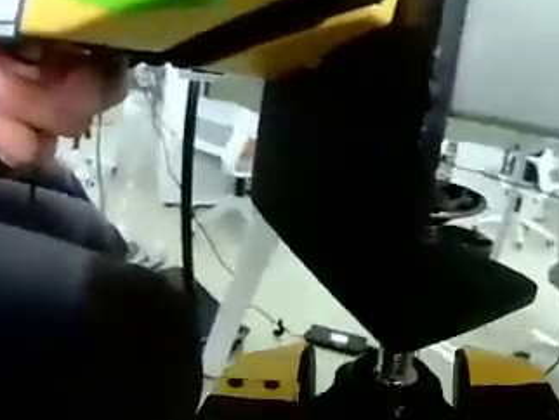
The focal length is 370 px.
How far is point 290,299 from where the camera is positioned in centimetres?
126.4

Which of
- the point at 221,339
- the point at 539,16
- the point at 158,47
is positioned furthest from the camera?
the point at 221,339

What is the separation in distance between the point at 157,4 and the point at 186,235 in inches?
39.22

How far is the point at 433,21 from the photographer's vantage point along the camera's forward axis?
2.6 centimetres

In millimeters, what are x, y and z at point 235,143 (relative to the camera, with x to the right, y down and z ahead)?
(-179, -254, 1420)

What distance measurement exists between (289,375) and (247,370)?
0.037 feet

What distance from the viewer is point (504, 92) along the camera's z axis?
0.077ft

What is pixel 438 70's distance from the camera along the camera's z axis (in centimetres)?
2.7

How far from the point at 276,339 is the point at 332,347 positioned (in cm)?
16.2

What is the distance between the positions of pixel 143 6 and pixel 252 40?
0.015 m

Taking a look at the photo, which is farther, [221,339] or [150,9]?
[221,339]

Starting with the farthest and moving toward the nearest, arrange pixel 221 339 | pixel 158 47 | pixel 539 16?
1. pixel 221 339
2. pixel 158 47
3. pixel 539 16

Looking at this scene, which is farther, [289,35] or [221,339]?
[221,339]

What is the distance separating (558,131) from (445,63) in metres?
0.012

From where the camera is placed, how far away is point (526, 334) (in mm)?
1014

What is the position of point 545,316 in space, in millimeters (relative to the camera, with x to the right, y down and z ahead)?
(982, 453, 1097)

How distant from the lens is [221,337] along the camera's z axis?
2.715 ft

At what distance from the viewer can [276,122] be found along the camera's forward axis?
63 millimetres

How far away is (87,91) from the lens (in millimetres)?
94

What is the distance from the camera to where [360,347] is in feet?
3.260

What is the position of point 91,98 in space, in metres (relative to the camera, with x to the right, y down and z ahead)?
(-0.059, -0.030, 0.097)

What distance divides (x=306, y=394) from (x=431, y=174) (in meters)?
0.070

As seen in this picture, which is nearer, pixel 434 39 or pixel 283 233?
pixel 434 39
